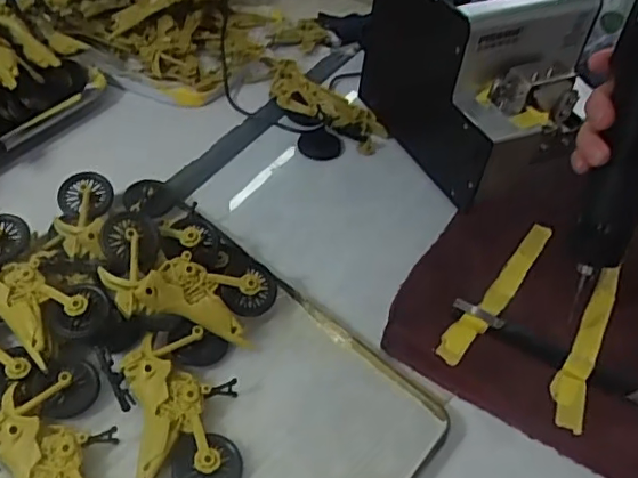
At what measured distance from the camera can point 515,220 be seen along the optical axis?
52.3cm

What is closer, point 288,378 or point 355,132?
point 288,378

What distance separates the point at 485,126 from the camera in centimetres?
49.0

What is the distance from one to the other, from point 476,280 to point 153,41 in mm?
397

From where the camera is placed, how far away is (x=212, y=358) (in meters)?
0.411

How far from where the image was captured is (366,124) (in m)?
0.604

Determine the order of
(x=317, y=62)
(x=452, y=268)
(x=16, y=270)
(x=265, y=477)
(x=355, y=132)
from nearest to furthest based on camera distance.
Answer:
(x=265, y=477) < (x=16, y=270) < (x=452, y=268) < (x=355, y=132) < (x=317, y=62)

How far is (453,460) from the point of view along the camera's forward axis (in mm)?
391

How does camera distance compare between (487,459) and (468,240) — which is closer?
(487,459)

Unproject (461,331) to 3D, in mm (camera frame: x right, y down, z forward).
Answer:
(96, 63, 441)

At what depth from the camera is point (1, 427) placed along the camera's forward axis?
0.343 m

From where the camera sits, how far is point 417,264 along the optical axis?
1.598ft

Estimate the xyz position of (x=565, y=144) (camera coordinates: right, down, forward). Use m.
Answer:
(0.191, -0.073, 0.513)

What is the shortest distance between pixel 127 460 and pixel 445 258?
272 mm

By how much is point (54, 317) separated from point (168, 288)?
0.241 ft

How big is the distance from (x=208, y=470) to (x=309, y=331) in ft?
0.411

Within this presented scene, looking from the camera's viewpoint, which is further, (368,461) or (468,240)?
(468,240)

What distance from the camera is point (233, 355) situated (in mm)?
415

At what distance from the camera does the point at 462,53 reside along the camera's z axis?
0.483 metres

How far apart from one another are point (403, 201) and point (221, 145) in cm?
17.0

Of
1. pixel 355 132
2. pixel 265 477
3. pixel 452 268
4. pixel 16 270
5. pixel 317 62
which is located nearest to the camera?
pixel 265 477

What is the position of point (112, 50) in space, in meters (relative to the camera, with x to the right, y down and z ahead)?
(-0.208, -0.190, 0.634)

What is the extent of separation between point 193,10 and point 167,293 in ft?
1.251
